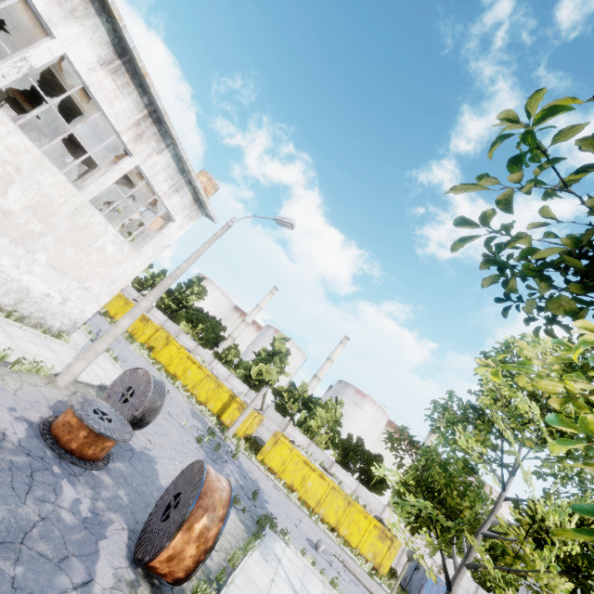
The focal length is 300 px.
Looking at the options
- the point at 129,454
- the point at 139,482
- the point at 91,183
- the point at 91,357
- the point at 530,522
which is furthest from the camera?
the point at 91,183

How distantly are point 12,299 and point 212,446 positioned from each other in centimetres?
1233

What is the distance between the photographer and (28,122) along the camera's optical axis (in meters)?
23.0

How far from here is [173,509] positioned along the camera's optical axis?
6.48m

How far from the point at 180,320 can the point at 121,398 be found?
109 ft

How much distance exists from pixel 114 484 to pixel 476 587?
32315 mm

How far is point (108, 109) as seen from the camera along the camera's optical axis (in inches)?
432

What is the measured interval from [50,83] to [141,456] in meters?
23.1

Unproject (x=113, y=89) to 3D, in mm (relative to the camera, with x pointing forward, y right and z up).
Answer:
(10781, -6654, 7530)

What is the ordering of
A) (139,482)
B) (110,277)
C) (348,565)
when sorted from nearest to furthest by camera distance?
1. (139,482)
2. (110,277)
3. (348,565)

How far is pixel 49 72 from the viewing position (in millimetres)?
17516

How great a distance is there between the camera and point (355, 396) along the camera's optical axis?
6050cm

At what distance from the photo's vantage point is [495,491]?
2031 inches

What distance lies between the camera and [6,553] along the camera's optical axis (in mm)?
4445

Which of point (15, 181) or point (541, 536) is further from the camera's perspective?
point (15, 181)

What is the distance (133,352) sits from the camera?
979 inches

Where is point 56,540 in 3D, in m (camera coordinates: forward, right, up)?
(5.21, -4.23, -4.28)

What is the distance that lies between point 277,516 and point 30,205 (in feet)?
58.2

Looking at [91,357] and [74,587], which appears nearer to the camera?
[74,587]

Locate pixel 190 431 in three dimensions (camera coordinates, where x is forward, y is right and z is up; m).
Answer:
(17.20, -6.16, -7.77)

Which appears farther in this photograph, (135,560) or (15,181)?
(15,181)

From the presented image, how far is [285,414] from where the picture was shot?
35.6 metres

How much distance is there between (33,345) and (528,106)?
50.6ft
